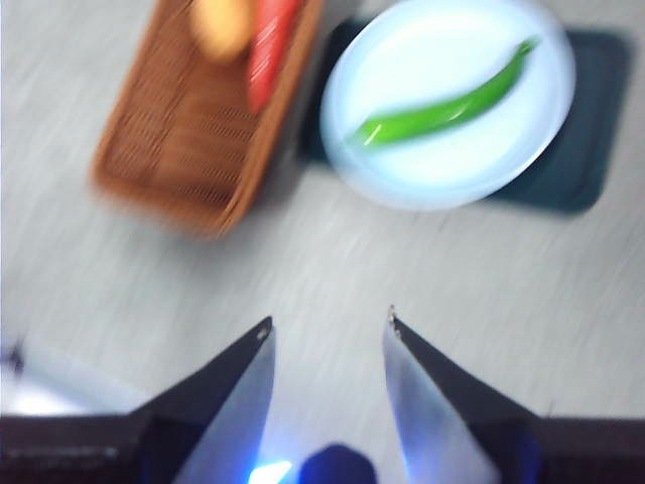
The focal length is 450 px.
To put the plate at 426,50 where the dark green tray at 562,180 is, should it go right or left in the photo? -> right
As pictured, are the gripper fingers to the right or the left of the pepper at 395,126? -> left
can you tell me if the pepper is down or up from the plate at 426,50 in the picture? -> down
Which way in the image, up or down, should the robot move the dark green tray at 562,180 to put it at the plate at 426,50? -> up
